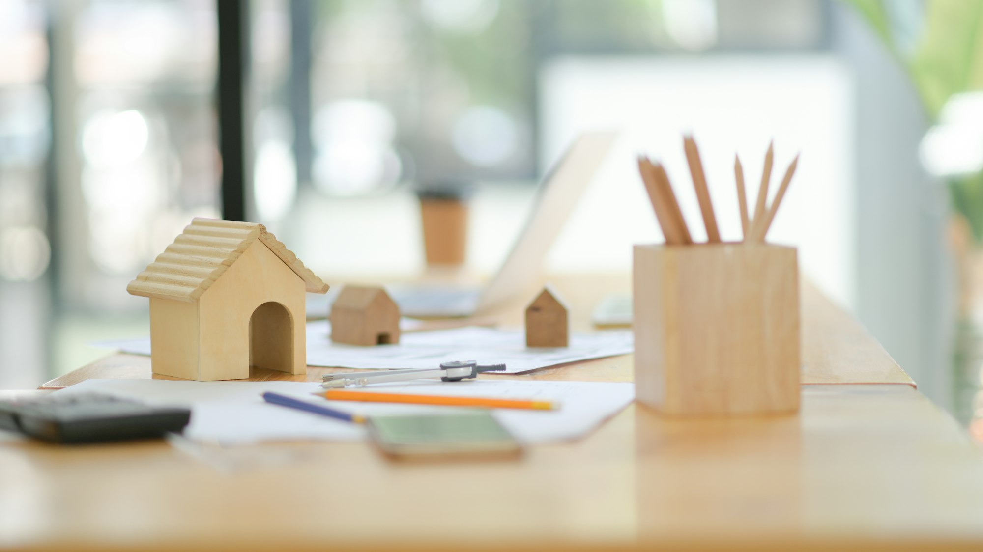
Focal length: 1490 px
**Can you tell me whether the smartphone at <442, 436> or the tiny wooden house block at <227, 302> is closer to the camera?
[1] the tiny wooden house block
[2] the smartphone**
[2]

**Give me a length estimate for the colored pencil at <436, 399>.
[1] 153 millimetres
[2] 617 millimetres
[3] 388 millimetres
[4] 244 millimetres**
[1]

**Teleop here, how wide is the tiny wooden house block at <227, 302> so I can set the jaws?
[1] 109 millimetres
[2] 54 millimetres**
[1]

